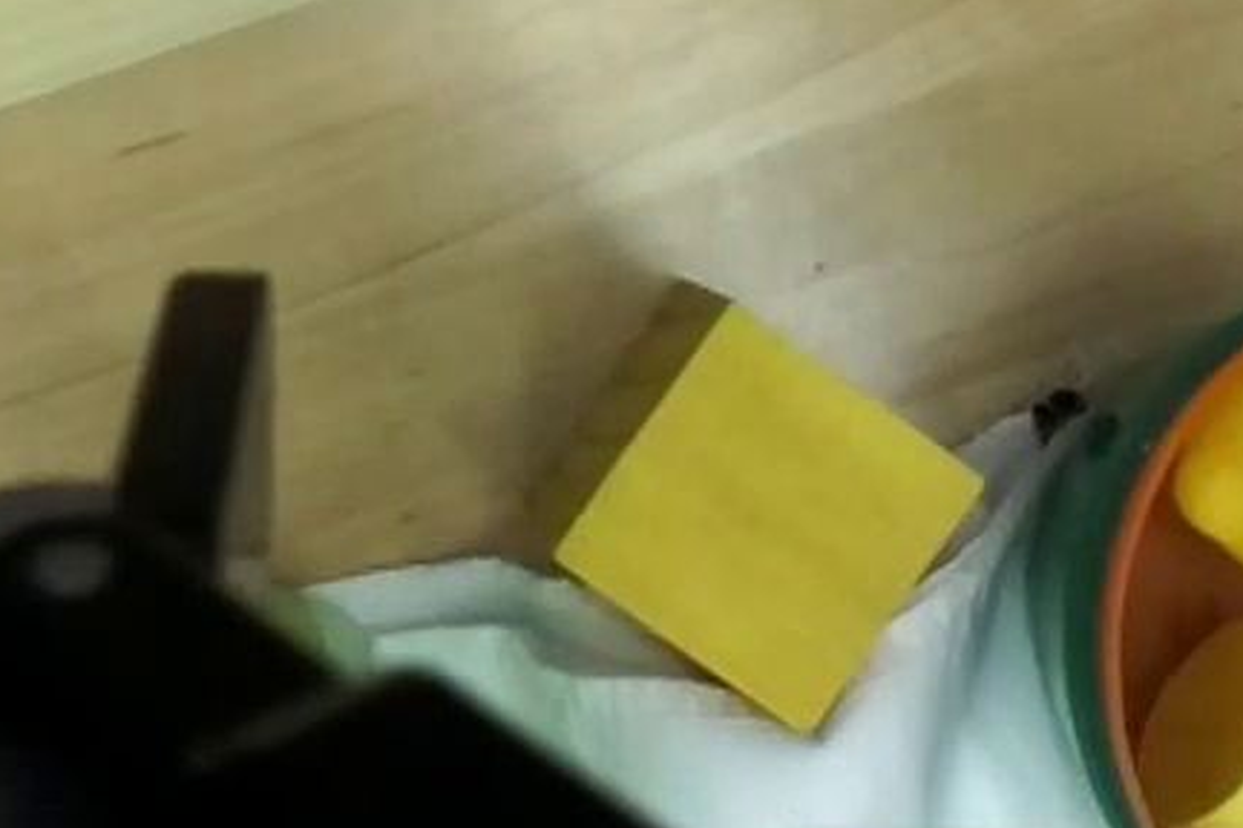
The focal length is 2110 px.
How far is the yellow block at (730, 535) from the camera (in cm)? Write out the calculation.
True span ≈ 5.1 cm
Endpoints: (659, 640), (838, 376)
Span in pixels = √((838 - 659)² + (640 - 376)²) = 319 px
Distance from the camera = focal length × true span / span in pixels = 2110 × 5.1 / 319 = 33.7 cm
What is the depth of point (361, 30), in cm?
38.9
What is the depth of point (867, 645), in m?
0.341
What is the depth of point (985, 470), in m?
0.386
